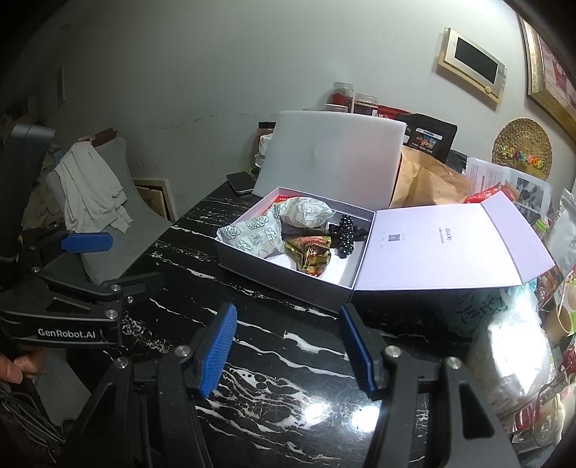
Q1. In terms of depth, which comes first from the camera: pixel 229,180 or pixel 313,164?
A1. pixel 313,164

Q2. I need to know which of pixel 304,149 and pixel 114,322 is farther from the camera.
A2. pixel 304,149

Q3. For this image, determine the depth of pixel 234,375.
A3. 9.2 in

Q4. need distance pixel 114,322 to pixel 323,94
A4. 27.8 in

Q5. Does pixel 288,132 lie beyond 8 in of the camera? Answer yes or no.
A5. yes

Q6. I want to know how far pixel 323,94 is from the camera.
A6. 21.3 in

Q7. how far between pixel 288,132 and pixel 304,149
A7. 2.9 in

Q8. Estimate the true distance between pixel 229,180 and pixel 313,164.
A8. 11.1 in

